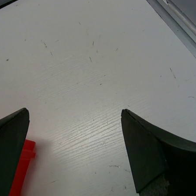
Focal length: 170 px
TCP approach offset of the metal rail located at (187, 35): 25.4 cm
the metal rail located at (187, 35) horizontal side vs hand: right
